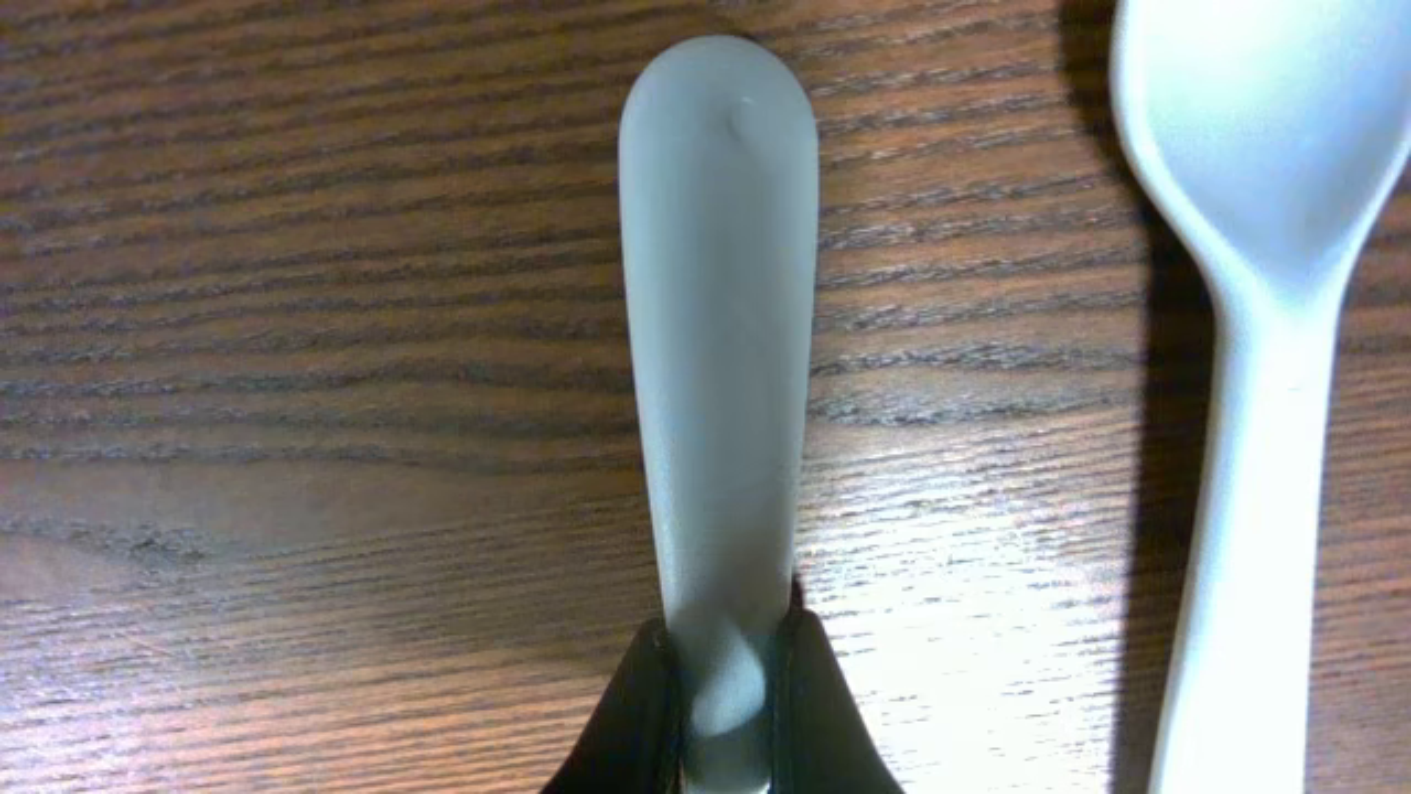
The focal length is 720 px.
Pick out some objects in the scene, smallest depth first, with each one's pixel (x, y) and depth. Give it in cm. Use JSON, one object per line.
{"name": "white plastic spoon", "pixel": [719, 140], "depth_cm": 7.3}
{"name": "white plastic spoon", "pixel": [1271, 135], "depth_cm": 7.4}

